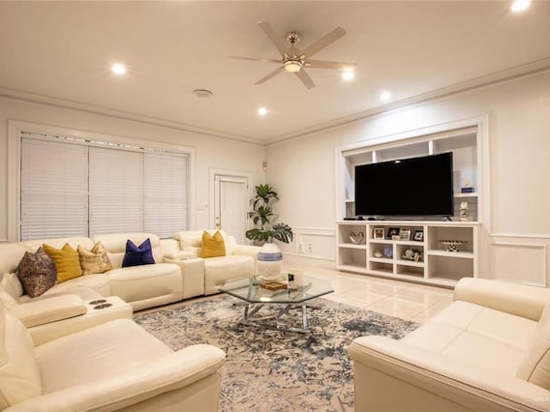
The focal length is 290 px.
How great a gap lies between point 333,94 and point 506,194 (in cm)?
261

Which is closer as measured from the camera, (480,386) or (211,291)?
(480,386)

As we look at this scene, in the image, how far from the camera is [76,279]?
10.2 ft

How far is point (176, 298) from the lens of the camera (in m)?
3.58

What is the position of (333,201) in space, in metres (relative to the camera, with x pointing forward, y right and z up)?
(5.56, 1.12, 0.08)

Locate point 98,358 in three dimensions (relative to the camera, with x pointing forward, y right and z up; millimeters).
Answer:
(1441, -859, -743)

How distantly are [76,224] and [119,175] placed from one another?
39.9 inches

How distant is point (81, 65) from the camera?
3329mm

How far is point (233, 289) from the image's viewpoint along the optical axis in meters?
2.91

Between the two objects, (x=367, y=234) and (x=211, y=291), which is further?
(x=367, y=234)

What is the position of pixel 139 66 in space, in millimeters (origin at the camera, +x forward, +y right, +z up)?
(3367, -1538, 1596)

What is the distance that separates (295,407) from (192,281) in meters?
2.36

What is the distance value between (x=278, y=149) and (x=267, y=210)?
141 cm

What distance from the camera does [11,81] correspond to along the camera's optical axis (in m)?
3.71

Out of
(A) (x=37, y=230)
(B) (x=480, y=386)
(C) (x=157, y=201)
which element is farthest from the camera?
(C) (x=157, y=201)

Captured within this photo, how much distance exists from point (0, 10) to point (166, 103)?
85.0 inches

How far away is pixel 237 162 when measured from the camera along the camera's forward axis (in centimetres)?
648

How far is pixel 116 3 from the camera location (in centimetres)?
237

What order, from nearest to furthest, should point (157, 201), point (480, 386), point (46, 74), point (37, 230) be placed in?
point (480, 386)
point (46, 74)
point (37, 230)
point (157, 201)

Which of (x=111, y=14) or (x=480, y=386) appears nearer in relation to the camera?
(x=480, y=386)

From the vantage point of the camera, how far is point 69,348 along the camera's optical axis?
1.56 m

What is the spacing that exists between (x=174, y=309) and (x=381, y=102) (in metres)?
4.12

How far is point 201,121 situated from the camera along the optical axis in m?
5.43
